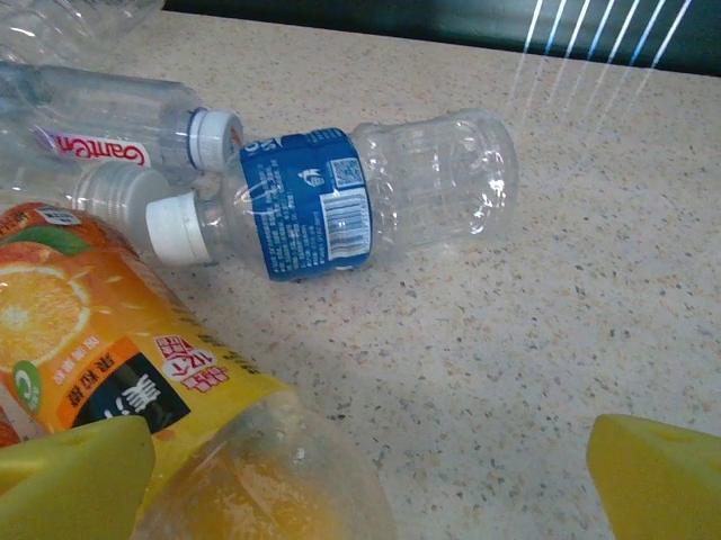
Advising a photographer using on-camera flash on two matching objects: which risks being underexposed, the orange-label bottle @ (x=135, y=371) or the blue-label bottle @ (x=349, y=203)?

the blue-label bottle

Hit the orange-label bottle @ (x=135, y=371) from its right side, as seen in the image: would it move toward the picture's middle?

no

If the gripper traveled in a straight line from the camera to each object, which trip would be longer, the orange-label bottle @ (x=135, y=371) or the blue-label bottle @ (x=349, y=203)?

the blue-label bottle

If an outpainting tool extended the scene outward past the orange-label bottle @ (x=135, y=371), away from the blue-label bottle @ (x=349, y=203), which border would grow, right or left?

left

